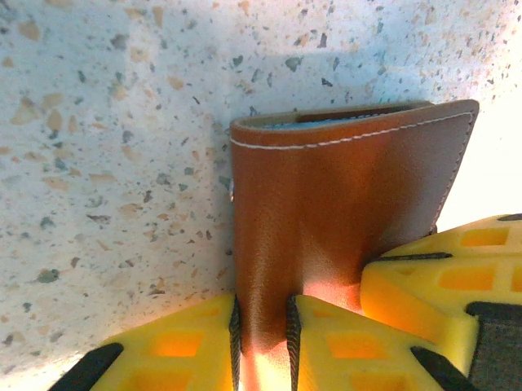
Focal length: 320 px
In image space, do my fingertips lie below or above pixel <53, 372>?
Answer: above
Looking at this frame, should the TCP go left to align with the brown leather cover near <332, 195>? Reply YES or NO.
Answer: NO
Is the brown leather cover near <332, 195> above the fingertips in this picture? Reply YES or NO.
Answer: YES
